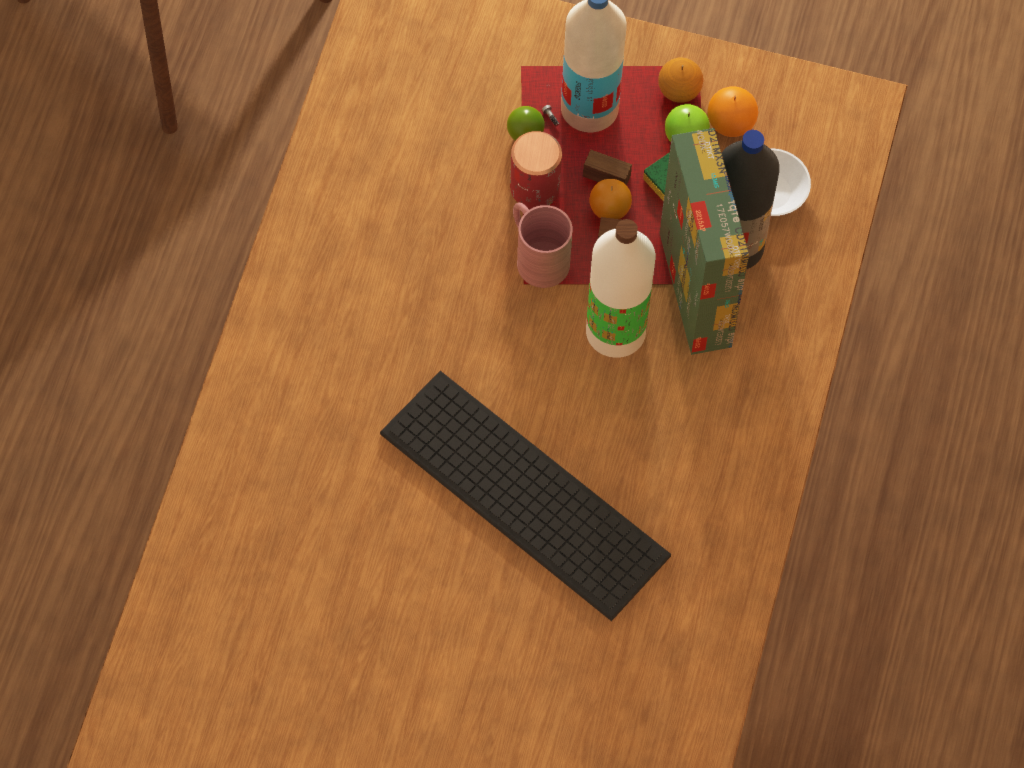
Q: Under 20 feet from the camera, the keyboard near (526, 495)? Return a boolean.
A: true
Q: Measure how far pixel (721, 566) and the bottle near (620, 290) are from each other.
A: 1.4 feet
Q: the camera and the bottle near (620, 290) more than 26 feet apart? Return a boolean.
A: false
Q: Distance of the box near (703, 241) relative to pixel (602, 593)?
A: 1.7 feet
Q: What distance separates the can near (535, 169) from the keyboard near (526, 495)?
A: 1.6 feet
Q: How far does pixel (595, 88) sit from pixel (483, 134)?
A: 0.7 feet
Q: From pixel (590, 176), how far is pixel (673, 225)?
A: 0.7 feet
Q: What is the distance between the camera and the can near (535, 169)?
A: 14.5 feet
